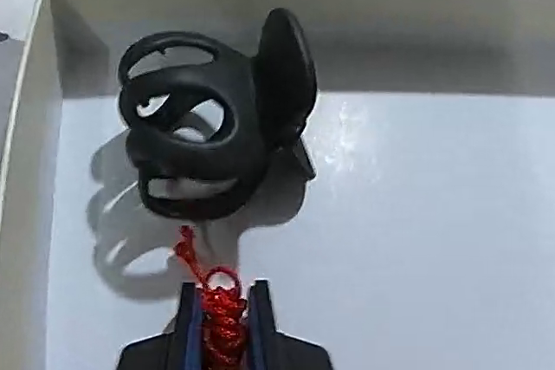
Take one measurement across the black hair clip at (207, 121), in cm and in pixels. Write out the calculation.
Physical size ≈ 4.4 cm
Edges: (127, 138), (315, 99)
Size in the image = √((315 - 127)² + (138 - 99)²) = 192 px
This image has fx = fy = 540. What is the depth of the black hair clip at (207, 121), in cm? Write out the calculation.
Depth = focal length · physical size / size in the image = 540 · 4.4 / 192 = 12.4 cm
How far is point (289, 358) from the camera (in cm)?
8.9
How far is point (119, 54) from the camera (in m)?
0.16
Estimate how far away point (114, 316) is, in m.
0.13
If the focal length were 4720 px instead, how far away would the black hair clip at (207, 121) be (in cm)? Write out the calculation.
Depth = focal length · physical size / size in the image = 4720 · 4.4 / 192 = 108.2 cm
